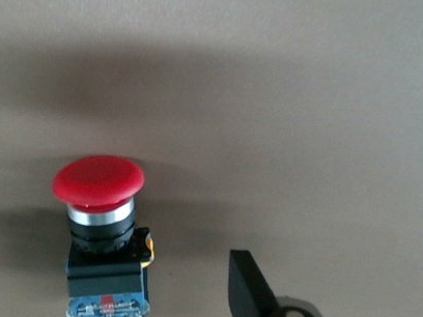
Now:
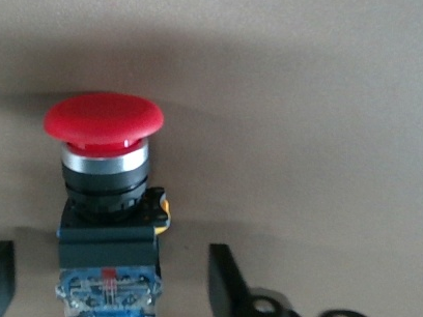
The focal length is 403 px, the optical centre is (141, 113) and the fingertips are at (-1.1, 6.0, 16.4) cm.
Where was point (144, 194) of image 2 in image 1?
[133, 235]
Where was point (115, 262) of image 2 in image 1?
[112, 291]
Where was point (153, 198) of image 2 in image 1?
[140, 237]
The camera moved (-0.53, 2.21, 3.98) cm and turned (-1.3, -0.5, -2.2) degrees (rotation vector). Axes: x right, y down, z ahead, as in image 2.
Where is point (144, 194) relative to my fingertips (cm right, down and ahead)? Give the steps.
Same point in image 1: (133, 235)
Lens distortion: small
With the camera's turn undone = (133, 235) rotated by (1.3, 0.5, 2.2) degrees = (132, 225)
Disparity in y = 225 - 194 = 31 px
Pixels from centre = 225 - 113 = 112 px
Depth = (focal length * move down - pixels from centre * move ahead) / disparity = (403 * 2.21 - 112 * 3.98) / 31 = (890.63 - 445.76) / 31 = 444.87 / 31 = 14.4 cm
Right of the camera = (x - centre x) * depth / focal length = (144 - 141) * 14.4 / 403 = 0.1 cm
Down from the camera = (y - centre y) * depth / focal length = (194 - 113) * 14.4 / 403 = 2.9 cm
Offset = (right, down, depth) - fingertips = (0.1, 2.9, 14.4) - (-1.1, 6.0, 16.4) = (1.2, -3.1, -2.0) cm
Between the fingers? no
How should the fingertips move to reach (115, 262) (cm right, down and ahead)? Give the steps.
Same point in image 1: (112, 291)
Lens distortion: small
With the camera's turn undone = (112, 291) rotated by (1.3, 0.5, 2.2) degrees = (109, 279)
Disparity in y = 279 - 262 = 17 px
Pixels from centre = 279 - 113 = 166 px
Depth = (focal length * move down - pixels from centre * move ahead) / disparity = (403 * 2.21 - 166 * 3.98) / 17 = (890.63 - 660.68) / 17 = 229.95 / 17 = 13.5 cm
Right of the camera = (x - centre x) * depth / focal length = (115 - 141) * 13.5 / 403 = -0.9 cm
Down from the camera = (y - centre y) * depth / focal length = (262 - 113) * 13.5 / 403 = 5.0 cm
Offset = (right, down, depth) - fingertips = (-0.9, 5.0, 13.5) - (-1.1, 6.0, 16.4) = (0.2, -1.0, -2.9) cm
Between the fingers? maybe
